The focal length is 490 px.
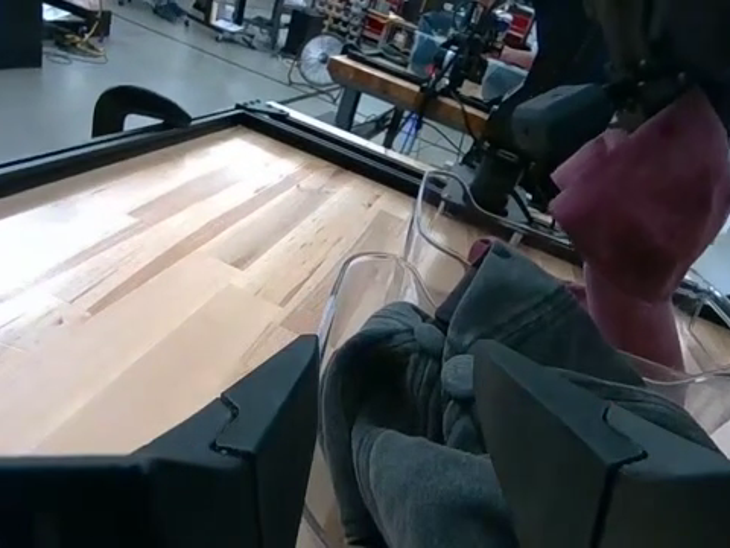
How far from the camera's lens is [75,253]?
0.365 m

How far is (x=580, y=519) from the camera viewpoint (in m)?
0.065

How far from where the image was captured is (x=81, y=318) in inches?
12.20

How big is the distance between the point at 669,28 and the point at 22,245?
17.12 inches

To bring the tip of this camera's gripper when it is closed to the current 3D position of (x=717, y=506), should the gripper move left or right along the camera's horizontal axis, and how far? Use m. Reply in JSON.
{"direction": "right", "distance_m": 0.021}

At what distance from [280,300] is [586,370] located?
0.808 feet

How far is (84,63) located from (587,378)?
4.035 m

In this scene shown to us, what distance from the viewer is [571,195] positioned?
1.019 ft

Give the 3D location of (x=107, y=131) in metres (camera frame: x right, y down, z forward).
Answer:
(-0.298, -0.164, 0.567)

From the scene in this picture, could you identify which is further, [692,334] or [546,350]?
[692,334]

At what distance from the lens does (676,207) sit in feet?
0.964

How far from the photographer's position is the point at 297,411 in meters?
0.082

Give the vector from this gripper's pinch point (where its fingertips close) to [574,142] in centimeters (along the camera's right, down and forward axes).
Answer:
(11.6, -9.9, 18.6)

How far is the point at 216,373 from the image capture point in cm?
30.5

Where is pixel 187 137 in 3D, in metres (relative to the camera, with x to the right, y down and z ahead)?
(-0.226, -0.173, 0.627)

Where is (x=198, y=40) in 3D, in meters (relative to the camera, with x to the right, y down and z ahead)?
(-1.472, -2.065, 4.345)

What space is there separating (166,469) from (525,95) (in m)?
0.623

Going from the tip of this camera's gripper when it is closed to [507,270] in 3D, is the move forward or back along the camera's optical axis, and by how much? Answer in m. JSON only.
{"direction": "forward", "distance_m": 0.122}

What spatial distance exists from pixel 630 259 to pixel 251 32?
4746mm

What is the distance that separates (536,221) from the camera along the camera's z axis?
0.672 m

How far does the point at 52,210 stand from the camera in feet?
1.331

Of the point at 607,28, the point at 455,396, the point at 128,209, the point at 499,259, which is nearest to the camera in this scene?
the point at 455,396

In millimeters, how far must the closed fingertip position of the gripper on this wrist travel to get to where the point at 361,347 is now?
114

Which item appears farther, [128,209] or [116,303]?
[128,209]

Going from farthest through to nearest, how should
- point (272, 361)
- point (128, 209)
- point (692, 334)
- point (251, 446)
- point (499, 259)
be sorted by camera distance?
1. point (692, 334)
2. point (128, 209)
3. point (499, 259)
4. point (272, 361)
5. point (251, 446)

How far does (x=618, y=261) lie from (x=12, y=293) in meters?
0.387

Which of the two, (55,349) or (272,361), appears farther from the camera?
(55,349)
